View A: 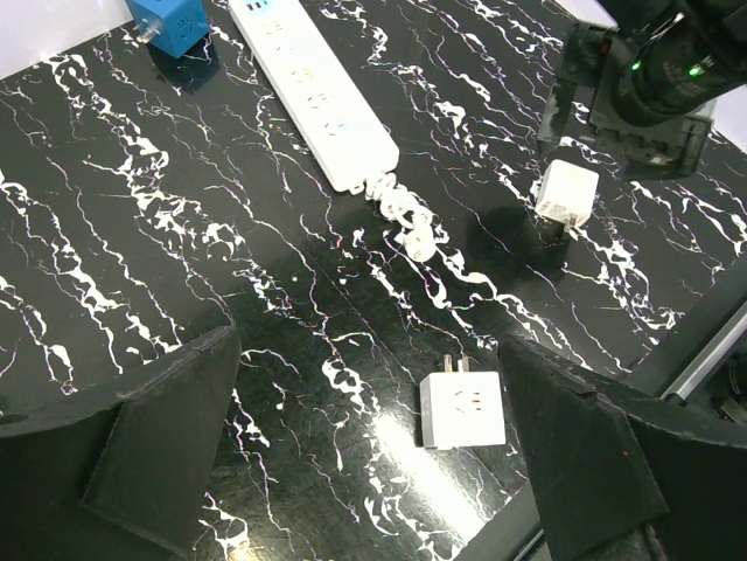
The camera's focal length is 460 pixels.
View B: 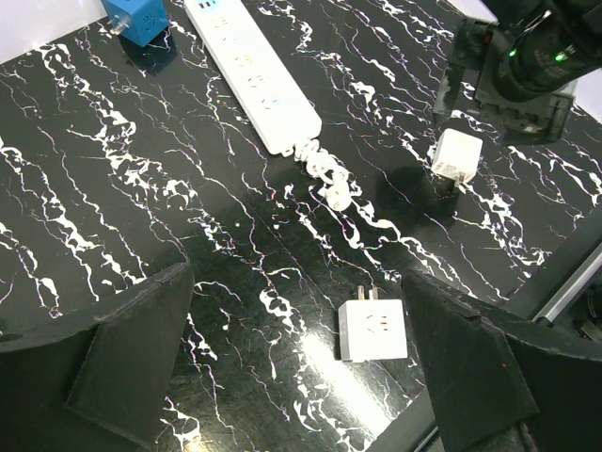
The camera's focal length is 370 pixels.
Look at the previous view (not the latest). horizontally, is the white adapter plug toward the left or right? right
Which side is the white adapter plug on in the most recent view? right
